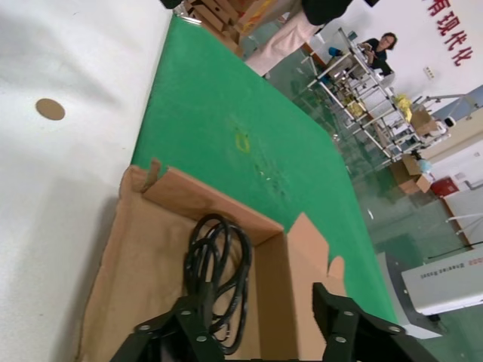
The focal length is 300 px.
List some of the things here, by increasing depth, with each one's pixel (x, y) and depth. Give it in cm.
- open cardboard box: [139, 279], 26.6 cm
- black coiled cable: [210, 240], 30.1 cm
- white machine: [456, 282], 188.8 cm
- yellow plastic bag: [402, 102], 397.3 cm
- open cardboard box: [407, 174], 479.9 cm
- metal frame cart: [381, 134], 488.7 cm
- red box: [442, 188], 597.6 cm

